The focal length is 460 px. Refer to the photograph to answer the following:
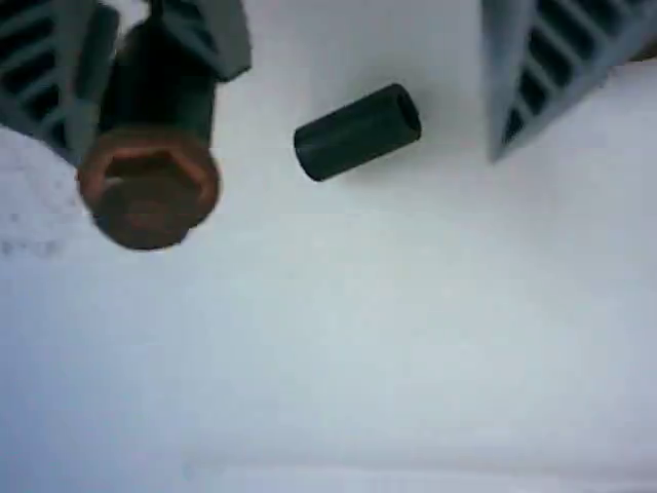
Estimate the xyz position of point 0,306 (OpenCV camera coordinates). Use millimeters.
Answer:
(-186, 34, 264)

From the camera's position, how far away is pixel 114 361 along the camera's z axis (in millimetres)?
262

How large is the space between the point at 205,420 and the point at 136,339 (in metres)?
0.060

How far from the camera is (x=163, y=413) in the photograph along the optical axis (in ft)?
0.842

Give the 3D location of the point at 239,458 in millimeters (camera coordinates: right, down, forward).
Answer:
(-48, 114, 252)

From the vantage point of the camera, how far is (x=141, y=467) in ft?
0.812

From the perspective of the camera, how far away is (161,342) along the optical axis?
0.261 m

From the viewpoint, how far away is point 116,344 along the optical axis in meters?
0.263

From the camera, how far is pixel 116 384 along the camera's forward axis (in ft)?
0.849

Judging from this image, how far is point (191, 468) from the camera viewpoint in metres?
0.250

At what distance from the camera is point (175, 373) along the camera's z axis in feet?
0.853

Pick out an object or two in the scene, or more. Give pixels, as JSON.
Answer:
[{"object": "loose black sleeve", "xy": [358, 133]}]
